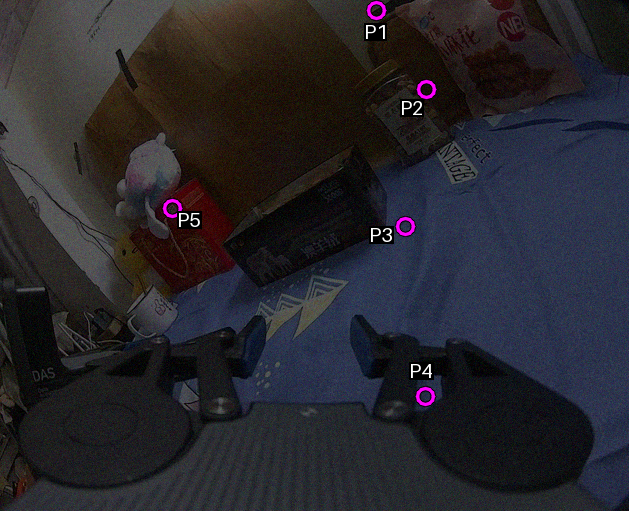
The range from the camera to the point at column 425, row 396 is 13.0cm.
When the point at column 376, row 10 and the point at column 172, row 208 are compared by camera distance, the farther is the point at column 172, row 208.
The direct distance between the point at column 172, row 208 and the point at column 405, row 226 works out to 43.6cm.
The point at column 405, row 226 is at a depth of 28.2cm.
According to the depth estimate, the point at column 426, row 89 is 40.9cm from the camera.
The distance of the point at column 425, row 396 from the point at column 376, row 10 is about 53.9cm.
